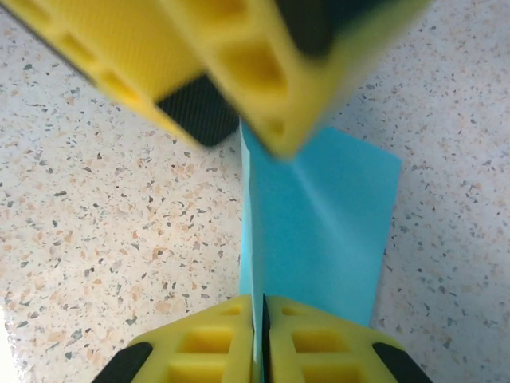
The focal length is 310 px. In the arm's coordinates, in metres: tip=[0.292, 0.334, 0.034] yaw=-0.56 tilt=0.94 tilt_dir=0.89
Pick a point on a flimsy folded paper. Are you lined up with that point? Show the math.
Flimsy folded paper: at (323, 215)
Spot straight below the gripper: (248, 319)
Gap right in the image ≈ 0.031 m
Gap up in the image ≈ 0.042 m
Image right, in the arm's axes = (cos(yaw), sin(yaw)) = (cos(-0.56), sin(-0.56)) = (0.847, -0.531)
Image up, in the arm's axes = (-sin(yaw), cos(yaw)) = (0.531, 0.847)
Move = gap right * image right + gap up * image up = 0.031 * (0.847, -0.531) + 0.042 * (0.531, 0.847) = (0.049, 0.019) m
New position = tip + move = (0.292, 0.334) + (0.049, 0.019) = (0.341, 0.353) m
Length of the move = sqrt(0.049^2 + 0.019^2) = 0.053 m
Lined up (within 0.02 m)? 0.053 >= 0.02, so no
